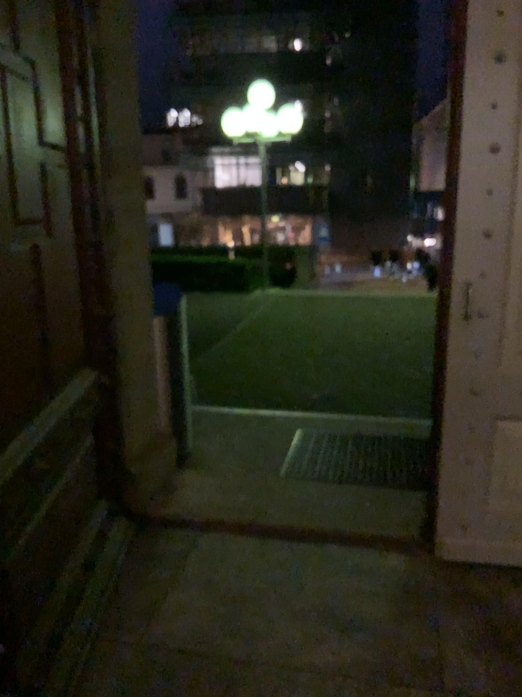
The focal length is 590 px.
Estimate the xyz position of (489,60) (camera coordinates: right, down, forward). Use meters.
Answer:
(0.82, -1.00, 2.11)

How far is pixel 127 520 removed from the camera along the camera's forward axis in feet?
9.20

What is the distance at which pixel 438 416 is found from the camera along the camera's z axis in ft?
8.07

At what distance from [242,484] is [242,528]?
46cm

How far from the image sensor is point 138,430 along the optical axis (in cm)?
294

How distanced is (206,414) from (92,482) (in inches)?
76.9

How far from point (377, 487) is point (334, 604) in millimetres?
956

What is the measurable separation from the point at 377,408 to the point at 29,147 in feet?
10.4

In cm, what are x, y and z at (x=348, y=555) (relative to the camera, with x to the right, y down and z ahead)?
(38, 93, 257)

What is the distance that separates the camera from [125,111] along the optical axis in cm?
263

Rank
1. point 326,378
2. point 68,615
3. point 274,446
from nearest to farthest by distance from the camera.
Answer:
point 68,615
point 274,446
point 326,378

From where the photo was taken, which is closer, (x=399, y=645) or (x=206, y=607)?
(x=399, y=645)

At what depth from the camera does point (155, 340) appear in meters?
3.17

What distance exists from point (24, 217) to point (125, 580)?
1.53m

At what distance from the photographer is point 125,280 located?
272 cm

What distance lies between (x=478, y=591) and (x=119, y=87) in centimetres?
257

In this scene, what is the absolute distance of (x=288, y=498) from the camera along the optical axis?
305 centimetres

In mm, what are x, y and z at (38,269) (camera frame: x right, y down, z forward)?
(-672, -216, 1787)

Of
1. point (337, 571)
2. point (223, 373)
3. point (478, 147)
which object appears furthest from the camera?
point (223, 373)

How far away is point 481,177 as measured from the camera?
2182 mm

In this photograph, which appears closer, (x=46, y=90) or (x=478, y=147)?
(x=46, y=90)

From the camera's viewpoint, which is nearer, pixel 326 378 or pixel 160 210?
pixel 160 210

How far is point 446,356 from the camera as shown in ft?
7.86
